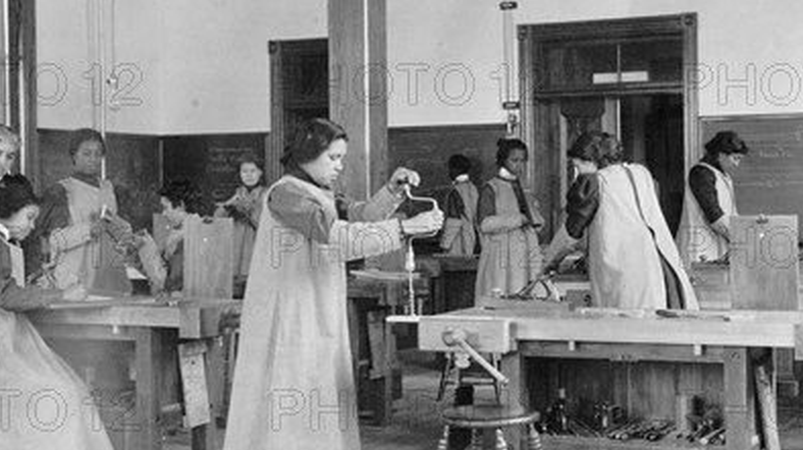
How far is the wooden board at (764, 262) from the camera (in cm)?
562.9
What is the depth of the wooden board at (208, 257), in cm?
647.7
